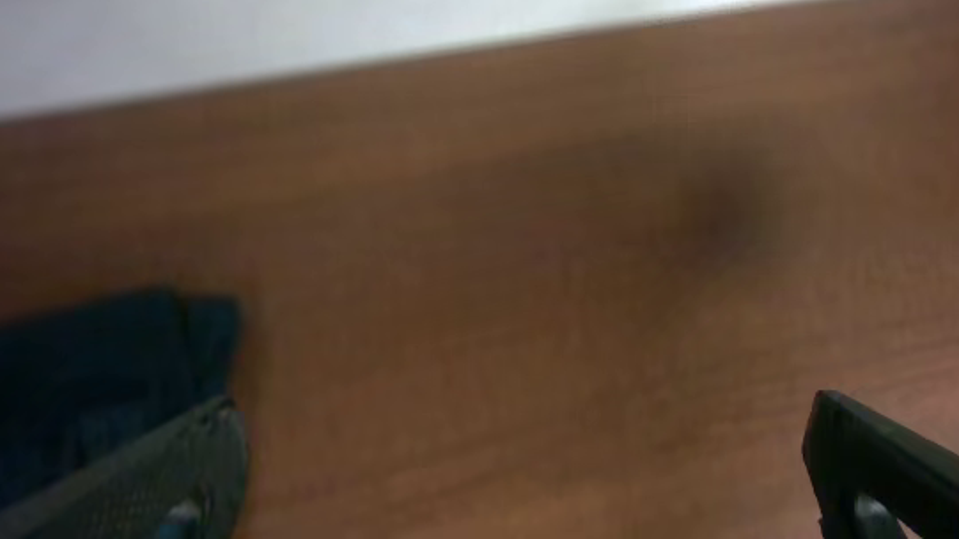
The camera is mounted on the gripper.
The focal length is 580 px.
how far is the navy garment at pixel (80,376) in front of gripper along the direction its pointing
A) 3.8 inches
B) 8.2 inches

B

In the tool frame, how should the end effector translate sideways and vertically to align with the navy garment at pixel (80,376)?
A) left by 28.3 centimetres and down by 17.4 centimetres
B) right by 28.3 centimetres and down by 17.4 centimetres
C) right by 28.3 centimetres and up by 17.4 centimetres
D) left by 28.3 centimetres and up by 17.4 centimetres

A

